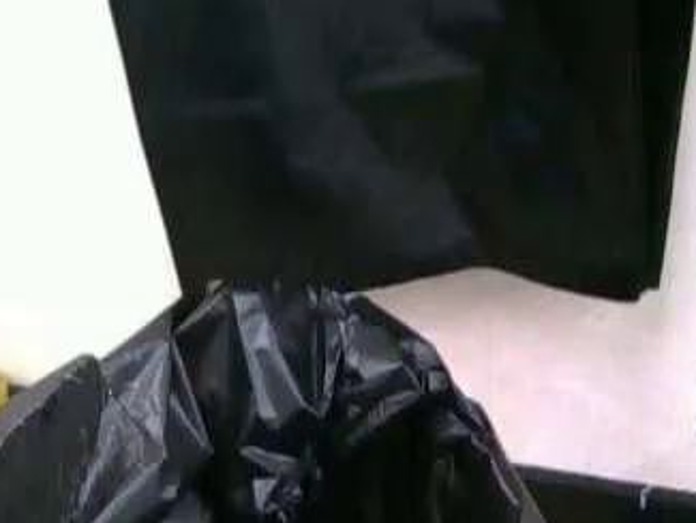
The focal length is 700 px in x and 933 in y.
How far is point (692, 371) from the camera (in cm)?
49.5
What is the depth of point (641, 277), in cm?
42.6
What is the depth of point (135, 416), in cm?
31.6
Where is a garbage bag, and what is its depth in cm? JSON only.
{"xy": [407, 58], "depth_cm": 39.9}
